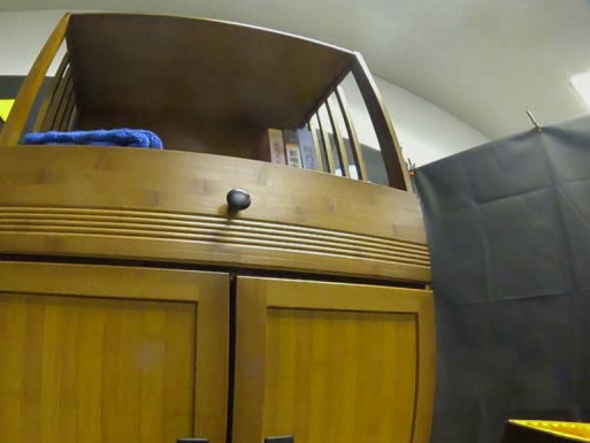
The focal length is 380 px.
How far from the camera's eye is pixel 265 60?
2.473ft

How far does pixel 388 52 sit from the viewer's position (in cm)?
222.0

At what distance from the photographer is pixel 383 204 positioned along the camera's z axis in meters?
0.511

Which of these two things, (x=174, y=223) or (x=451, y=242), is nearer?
(x=174, y=223)

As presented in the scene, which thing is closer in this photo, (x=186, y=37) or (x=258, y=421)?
(x=258, y=421)

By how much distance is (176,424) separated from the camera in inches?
11.22

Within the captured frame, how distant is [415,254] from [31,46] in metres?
1.474

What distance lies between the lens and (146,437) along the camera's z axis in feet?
0.876

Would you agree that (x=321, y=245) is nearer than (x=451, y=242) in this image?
Yes

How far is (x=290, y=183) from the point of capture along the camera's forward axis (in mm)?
462

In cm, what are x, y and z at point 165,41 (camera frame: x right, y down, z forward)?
(-22.6, -44.3, 65.9)

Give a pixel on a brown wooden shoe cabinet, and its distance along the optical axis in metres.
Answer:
(198,227), 0.381 metres

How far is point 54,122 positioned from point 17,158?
0.943 ft

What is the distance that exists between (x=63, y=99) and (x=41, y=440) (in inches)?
27.26

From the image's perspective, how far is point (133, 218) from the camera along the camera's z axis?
1.165ft

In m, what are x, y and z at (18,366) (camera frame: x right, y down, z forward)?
(-0.249, 0.144, 0.240)

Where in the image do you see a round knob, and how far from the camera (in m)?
(238,199), 0.400 m

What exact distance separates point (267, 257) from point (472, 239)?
1.062 metres

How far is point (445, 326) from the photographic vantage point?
45.76 inches

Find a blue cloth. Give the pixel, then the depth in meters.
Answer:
(94, 138), 0.418 meters
